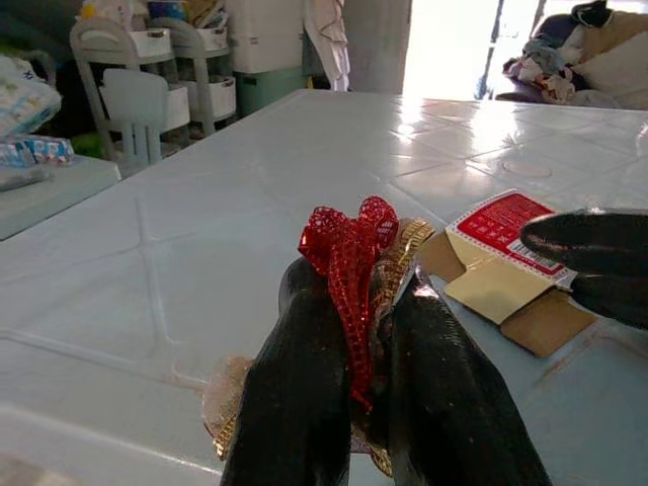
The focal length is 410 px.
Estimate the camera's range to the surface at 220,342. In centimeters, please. 21 centimeters.
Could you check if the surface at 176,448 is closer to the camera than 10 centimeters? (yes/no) No.
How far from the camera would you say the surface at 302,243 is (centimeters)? About 8 centimeters from the camera.
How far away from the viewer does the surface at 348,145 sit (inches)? Roughly 19 inches from the viewpoint.
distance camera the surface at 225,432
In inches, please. Roughly 3 inches.
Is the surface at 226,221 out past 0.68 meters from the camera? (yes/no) No.
